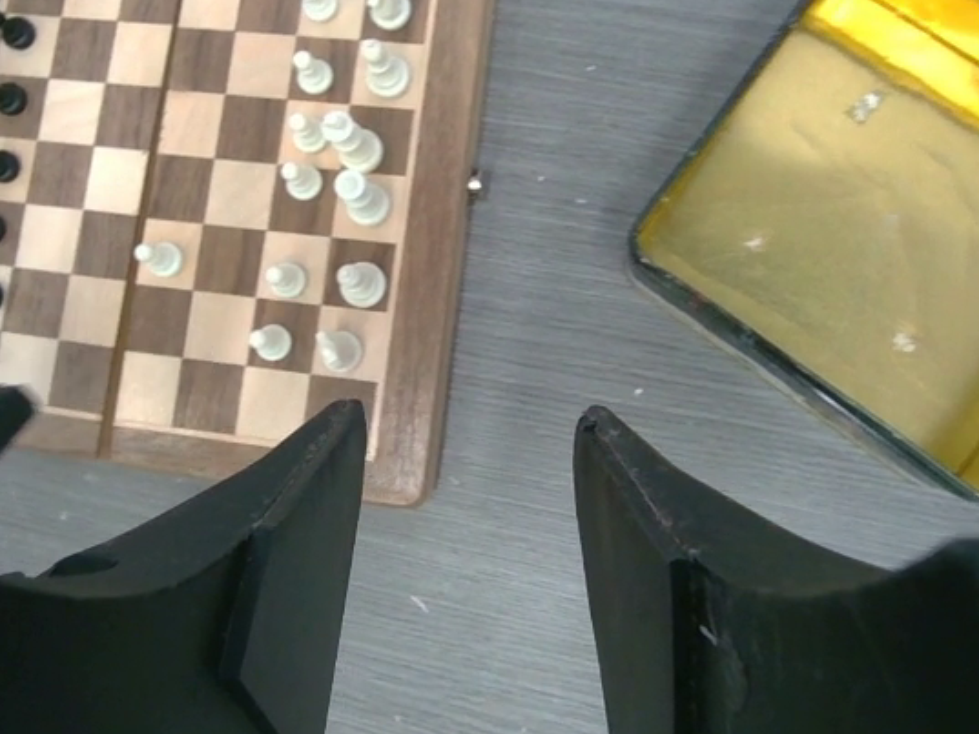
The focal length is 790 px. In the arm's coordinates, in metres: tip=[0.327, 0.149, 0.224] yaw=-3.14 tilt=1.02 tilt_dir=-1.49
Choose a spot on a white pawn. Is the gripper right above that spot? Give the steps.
White pawn: at (367, 203)
Spot straight below the gripper: (526, 433)
Gap right in the picture ≈ -0.065 m
Gap up in the picture ≈ 0.098 m
Picture right, in the arm's axes = (cos(yaw), sin(yaw)) = (cos(-3.14), sin(-3.14)) = (-1.000, -0.002)
Picture up, in the arm's axes = (-sin(yaw), cos(yaw)) = (0.002, -1.000)
Move = gap right * picture right + gap up * picture up = -0.065 * (-1.000, -0.002) + 0.098 * (0.002, -1.000) = (0.065, -0.098) m
Goal = tip + move = (0.327, 0.149) + (0.065, -0.098) = (0.392, 0.051) m
Length of the move = sqrt(0.065^2 + (-0.098)^2) = 0.118 m
Lined up (within 0.02 m)? 0.118 >= 0.02, so no
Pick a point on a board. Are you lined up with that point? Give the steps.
Board: at (148, 139)
Spot straight below the gripper: (526, 433)
Gap right in the picture ≈ -0.172 m
Gap up in the picture ≈ 0.134 m
Picture right, in the arm's axes = (cos(yaw), sin(yaw)) = (cos(-3.14), sin(-3.14)) = (-1.000, -0.002)
Picture up, in the arm's axes = (-sin(yaw), cos(yaw)) = (0.002, -1.000)
Move = gap right * picture right + gap up * picture up = -0.172 * (-1.000, -0.002) + 0.134 * (0.002, -1.000) = (0.172, -0.134) m
Goal = tip + move = (0.327, 0.149) + (0.172, -0.134) = (0.499, 0.015) m
Length of the move = sqrt(0.172^2 + (-0.134)^2) = 0.218 m
Lined up (within 0.02 m)? 0.218 >= 0.02, so no
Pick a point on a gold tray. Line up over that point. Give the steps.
Gold tray: at (941, 199)
Spot straight below the gripper: (526, 433)
Gap right in the picture ≈ 0.184 m
Gap up in the picture ≈ 0.102 m
Picture right, in the arm's axes = (cos(yaw), sin(yaw)) = (cos(-3.14), sin(-3.14)) = (-1.000, -0.002)
Picture up, in the arm's axes = (-sin(yaw), cos(yaw)) = (0.002, -1.000)
Move = gap right * picture right + gap up * picture up = 0.184 * (-1.000, -0.002) + 0.102 * (0.002, -1.000) = (-0.184, -0.102) m
Goal = tip + move = (0.327, 0.149) + (-0.184, -0.102) = (0.143, 0.047) m
Length of the move = sqrt((-0.184)^2 + (-0.102)^2) = 0.210 m
Already lined up (within 0.02 m)? 0.210 >= 0.02, so no
